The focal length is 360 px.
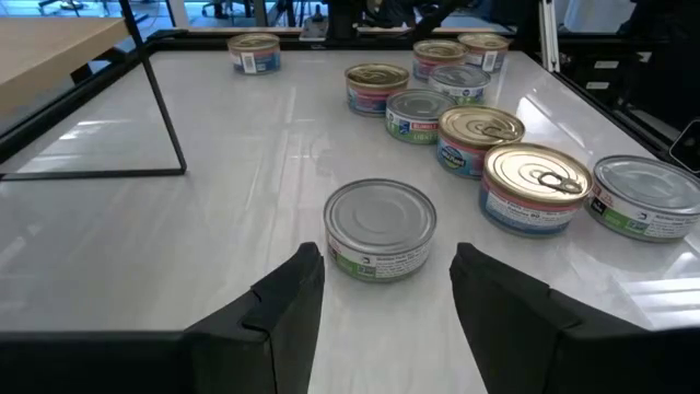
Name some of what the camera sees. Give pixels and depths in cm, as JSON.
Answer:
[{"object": "silver tin", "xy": [382, 229], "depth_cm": 29.5}]

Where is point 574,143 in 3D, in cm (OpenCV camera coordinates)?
(33.4, -8.5, 53.0)

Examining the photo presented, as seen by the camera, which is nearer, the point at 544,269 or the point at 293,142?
the point at 544,269

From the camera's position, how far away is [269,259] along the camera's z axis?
0.344m

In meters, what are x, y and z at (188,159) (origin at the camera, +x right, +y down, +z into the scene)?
(-0.226, -0.057, 0.485)

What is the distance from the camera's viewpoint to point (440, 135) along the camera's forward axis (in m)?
0.452

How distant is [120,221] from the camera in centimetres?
38.7

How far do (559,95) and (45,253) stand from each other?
80.6 centimetres

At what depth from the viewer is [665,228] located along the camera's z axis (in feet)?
1.087

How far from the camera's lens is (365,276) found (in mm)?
304

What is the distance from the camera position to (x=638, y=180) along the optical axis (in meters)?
0.365

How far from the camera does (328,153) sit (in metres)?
0.496

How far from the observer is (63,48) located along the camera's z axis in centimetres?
29.6

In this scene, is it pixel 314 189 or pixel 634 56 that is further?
pixel 634 56

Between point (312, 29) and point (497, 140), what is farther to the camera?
point (312, 29)

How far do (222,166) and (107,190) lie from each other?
0.450 ft

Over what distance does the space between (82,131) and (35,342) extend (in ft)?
2.141

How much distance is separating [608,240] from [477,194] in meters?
0.137
